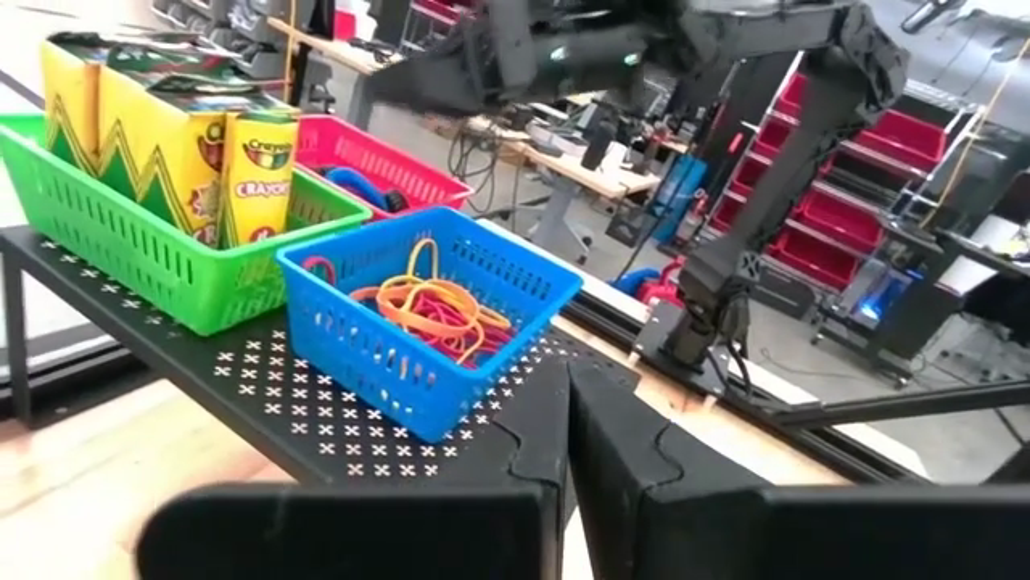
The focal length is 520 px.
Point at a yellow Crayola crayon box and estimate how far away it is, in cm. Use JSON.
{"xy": [259, 131], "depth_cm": 24.8}
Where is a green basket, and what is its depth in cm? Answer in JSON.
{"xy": [213, 287], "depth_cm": 23.0}
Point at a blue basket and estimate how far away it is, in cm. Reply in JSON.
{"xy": [409, 381], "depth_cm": 22.7}
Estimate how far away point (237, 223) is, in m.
0.261
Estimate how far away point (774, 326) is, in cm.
353.3
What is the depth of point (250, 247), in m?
0.230
